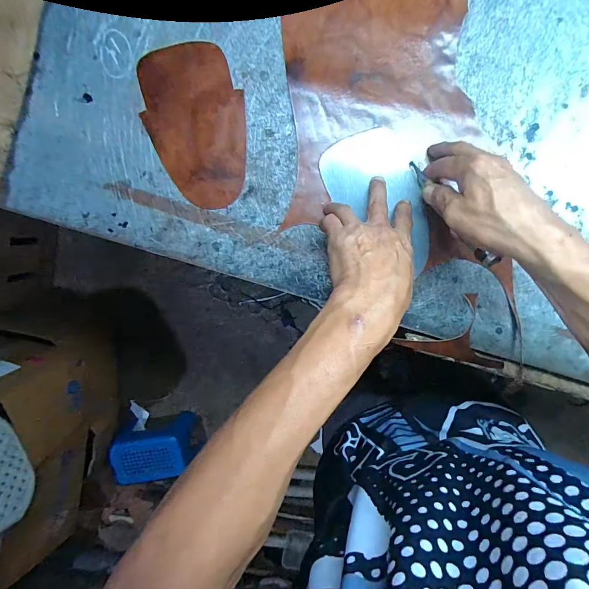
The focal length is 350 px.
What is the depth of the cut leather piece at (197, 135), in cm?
37.5
